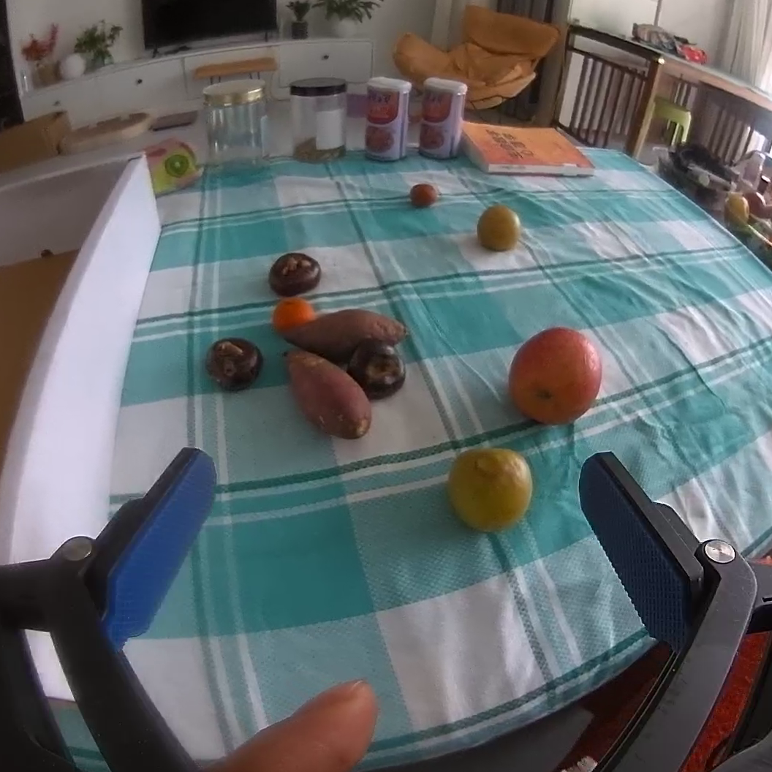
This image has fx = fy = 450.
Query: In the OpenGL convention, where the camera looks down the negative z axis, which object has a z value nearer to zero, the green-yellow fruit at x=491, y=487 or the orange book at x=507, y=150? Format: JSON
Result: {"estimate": "the green-yellow fruit"}
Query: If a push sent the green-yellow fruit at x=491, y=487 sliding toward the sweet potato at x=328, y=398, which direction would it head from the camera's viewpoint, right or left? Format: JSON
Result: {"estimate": "left"}
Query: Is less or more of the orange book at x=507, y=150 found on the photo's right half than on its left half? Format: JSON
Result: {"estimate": "more"}
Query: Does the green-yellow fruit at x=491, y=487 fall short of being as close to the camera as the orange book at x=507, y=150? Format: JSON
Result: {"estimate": "no"}
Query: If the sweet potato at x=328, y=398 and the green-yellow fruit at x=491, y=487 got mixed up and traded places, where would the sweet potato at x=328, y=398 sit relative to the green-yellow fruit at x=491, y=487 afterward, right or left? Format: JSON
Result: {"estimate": "right"}
